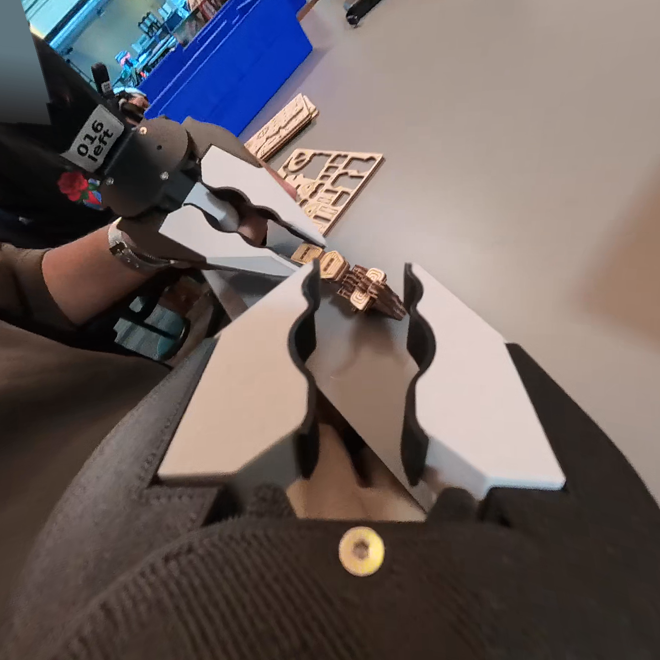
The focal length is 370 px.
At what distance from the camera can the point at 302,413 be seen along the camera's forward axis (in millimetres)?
77

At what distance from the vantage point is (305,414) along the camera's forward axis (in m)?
0.076

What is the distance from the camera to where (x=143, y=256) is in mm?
381

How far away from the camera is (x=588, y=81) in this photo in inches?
7.70

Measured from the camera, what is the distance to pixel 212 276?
1.311ft

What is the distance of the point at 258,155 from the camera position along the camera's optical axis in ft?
1.535

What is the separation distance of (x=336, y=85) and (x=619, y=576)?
0.531 m

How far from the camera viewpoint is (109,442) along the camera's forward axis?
0.074m

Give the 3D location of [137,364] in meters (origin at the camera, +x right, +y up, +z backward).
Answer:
(-0.183, -0.030, -0.380)

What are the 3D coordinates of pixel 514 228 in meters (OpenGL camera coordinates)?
(0.100, 0.056, -0.186)

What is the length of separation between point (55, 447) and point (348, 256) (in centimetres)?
23.2

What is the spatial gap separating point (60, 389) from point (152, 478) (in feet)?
0.942

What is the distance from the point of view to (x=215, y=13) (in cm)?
89.0

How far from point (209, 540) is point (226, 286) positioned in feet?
1.089

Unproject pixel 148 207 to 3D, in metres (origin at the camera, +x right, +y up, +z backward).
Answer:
(-0.114, 0.080, -0.240)

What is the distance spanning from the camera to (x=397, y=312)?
20.2 centimetres

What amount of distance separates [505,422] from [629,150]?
0.181m
